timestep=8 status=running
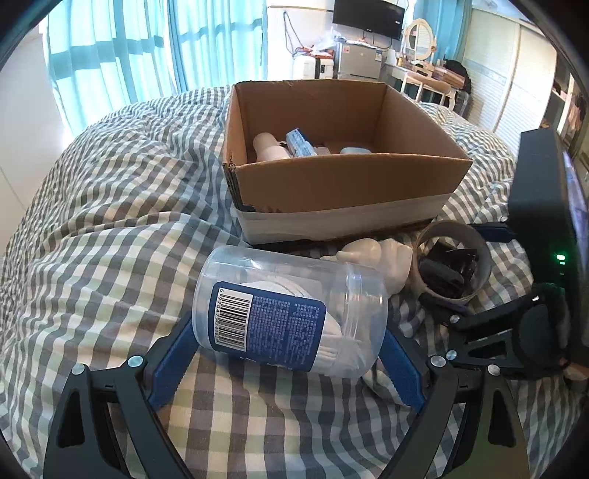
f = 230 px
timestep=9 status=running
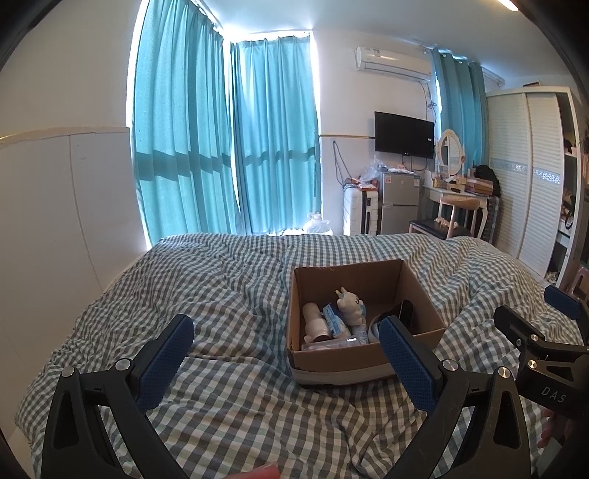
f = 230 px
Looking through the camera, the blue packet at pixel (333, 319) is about 36 centimeters away.
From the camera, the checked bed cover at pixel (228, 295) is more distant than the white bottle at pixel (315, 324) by 8 centimeters.
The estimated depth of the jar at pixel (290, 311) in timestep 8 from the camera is 9 centimeters.
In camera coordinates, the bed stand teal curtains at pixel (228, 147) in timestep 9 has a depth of 211 centimeters.
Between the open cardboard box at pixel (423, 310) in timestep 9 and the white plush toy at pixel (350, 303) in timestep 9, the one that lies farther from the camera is the white plush toy.
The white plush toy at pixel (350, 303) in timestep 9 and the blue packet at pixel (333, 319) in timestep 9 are 4 centimeters apart.
